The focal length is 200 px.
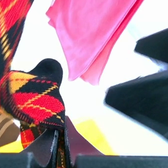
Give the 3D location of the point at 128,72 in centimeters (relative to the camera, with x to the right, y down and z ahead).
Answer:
(12.9, -3.3, 59.4)

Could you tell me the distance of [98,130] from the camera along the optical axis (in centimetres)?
35.0

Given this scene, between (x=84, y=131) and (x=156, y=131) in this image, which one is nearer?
(x=156, y=131)

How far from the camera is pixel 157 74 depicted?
0.082 meters

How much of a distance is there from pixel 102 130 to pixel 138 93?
35.3cm

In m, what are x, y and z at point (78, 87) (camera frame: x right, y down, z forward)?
(-0.014, 0.009, 0.478)

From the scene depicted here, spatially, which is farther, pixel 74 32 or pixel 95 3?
pixel 74 32

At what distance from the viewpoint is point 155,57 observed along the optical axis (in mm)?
175

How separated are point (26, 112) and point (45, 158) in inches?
1.85

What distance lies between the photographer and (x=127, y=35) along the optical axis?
736 millimetres

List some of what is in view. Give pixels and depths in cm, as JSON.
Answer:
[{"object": "pink cloth", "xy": [99, 23], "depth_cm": 43.5}]

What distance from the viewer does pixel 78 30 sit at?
50.0cm

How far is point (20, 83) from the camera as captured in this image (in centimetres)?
12.7

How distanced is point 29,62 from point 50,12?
0.200 metres

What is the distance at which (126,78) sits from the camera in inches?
22.61

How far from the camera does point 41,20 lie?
1.963 feet

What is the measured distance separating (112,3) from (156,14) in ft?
1.400

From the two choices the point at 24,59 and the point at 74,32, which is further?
the point at 74,32
